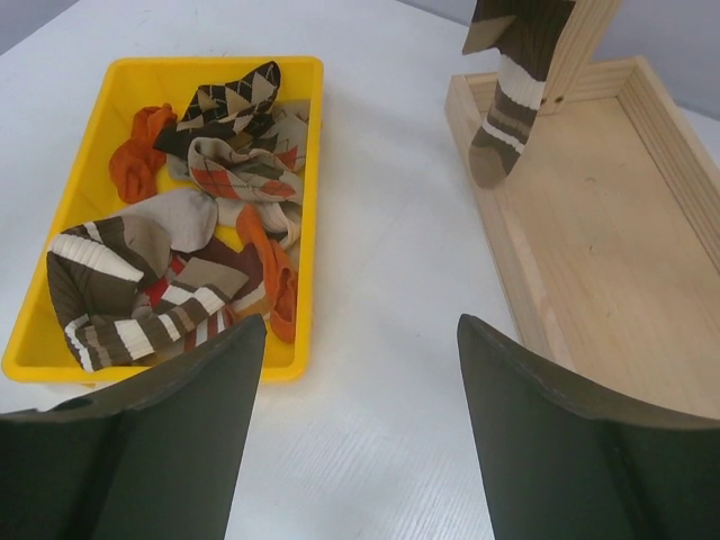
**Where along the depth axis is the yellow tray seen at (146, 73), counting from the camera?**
approximately 0.509 m

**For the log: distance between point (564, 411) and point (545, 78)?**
approximately 0.343 m

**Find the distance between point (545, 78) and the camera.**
approximately 0.344 m

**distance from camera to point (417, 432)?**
approximately 0.382 m

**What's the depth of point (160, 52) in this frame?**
approximately 0.603 m

